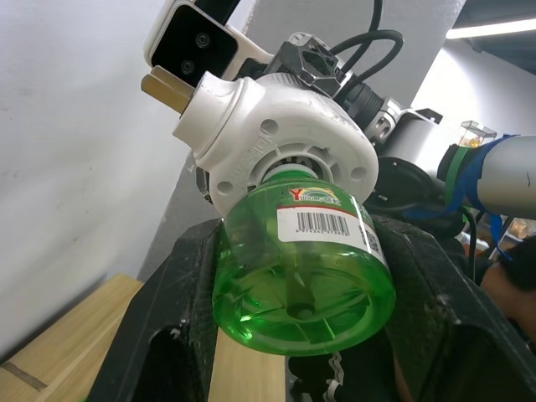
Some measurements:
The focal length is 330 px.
In reality, the small green bottle at (304, 288) is 3.9 cm wide.
The camera sees the small green bottle at (304, 288) at a depth of 7.2 cm.
